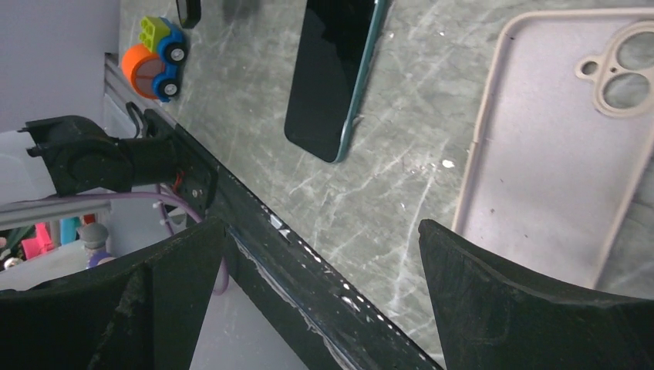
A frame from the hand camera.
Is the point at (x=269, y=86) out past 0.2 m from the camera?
Yep
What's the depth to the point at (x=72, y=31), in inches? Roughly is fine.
Its depth is about 21 in.
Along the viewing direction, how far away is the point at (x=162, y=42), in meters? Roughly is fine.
Maybe 0.39 m.
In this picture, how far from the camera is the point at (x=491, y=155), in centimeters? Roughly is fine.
Looks like 20 cm.
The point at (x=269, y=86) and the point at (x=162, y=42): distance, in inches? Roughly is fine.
About 7 in.
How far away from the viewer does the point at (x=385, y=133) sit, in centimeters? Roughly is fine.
Depth: 25 cm.
